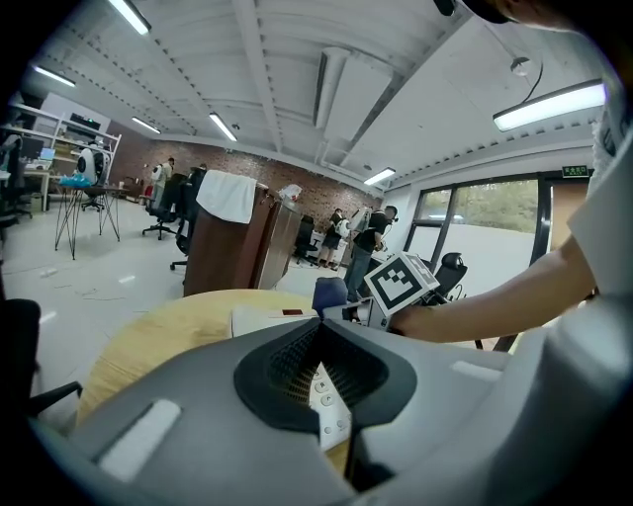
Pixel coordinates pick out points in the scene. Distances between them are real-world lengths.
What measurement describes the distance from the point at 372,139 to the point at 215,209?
298.7cm

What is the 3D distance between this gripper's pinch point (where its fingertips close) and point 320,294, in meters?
0.190

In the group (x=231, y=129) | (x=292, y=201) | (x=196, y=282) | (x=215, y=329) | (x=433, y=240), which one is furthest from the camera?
(x=231, y=129)

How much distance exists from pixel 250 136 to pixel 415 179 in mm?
4326

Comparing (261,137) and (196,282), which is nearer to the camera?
(196,282)

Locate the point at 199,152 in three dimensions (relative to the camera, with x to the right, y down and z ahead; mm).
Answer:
(-3606, -2927, 3333)

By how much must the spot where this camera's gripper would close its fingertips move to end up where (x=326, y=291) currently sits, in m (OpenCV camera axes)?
(0.010, 0.032, 0.185)

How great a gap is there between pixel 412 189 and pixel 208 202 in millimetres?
3927

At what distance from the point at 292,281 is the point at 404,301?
2.180 metres

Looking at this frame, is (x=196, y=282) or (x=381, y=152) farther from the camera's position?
(x=381, y=152)

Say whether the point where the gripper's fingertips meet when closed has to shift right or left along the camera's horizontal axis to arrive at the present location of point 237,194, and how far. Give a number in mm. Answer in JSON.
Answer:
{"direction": "left", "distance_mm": 404}

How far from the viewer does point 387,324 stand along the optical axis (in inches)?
6.69

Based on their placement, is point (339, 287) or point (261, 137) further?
point (261, 137)

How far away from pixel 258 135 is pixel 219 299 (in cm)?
446.2

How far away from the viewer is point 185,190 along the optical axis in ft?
3.435

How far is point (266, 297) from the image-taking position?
0.392 m

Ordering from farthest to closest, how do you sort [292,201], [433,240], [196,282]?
[433,240]
[292,201]
[196,282]

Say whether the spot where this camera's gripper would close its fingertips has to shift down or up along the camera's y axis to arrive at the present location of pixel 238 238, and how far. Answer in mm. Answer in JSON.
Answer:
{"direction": "up", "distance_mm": 107}

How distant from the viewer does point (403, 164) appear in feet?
9.162

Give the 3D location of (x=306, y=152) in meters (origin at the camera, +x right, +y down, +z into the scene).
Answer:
(-0.335, -2.671, 3.706)

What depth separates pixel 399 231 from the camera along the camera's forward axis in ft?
10.847

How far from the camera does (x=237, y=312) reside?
0.188 meters

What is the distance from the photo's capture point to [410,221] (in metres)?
3.188

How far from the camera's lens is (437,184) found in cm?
249.3

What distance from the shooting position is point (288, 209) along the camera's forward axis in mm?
1188

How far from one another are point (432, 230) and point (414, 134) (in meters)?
1.840

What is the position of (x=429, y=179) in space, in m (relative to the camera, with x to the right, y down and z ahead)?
(2.341, -1.464, 2.537)
